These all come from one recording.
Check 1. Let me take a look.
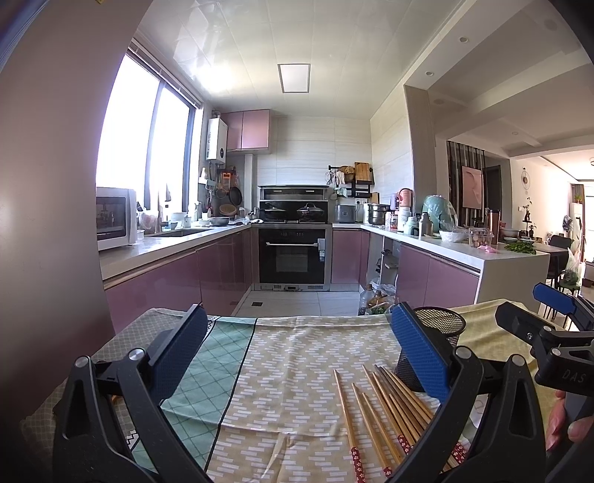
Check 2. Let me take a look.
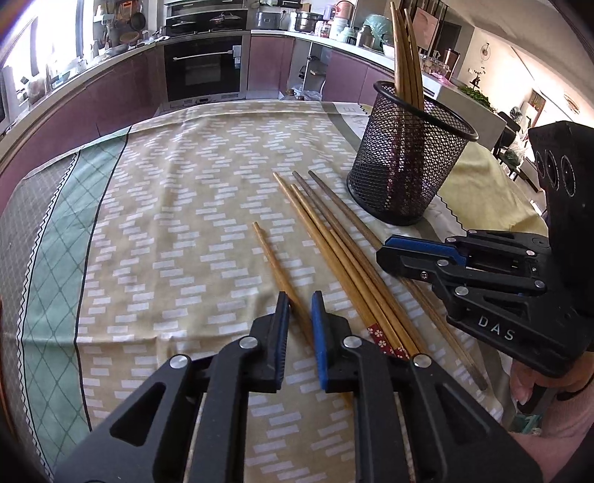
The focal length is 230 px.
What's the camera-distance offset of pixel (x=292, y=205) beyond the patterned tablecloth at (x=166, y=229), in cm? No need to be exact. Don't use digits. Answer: Three centimetres
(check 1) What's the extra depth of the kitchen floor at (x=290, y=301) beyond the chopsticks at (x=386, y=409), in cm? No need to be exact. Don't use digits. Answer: Two hundred nine centimetres
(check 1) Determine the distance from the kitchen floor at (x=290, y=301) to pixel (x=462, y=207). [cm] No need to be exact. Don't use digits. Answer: Three hundred one centimetres
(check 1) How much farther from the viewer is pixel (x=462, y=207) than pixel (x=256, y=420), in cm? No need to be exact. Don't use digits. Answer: Two hundred seventy-six centimetres
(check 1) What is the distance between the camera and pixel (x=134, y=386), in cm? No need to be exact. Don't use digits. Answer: Five centimetres
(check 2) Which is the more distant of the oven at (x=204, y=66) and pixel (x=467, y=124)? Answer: The oven at (x=204, y=66)
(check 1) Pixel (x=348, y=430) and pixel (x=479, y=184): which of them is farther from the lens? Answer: Pixel (x=479, y=184)
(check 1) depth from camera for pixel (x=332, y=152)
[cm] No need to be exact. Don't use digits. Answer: Two hundred ninety centimetres
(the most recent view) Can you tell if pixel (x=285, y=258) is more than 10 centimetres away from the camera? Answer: Yes
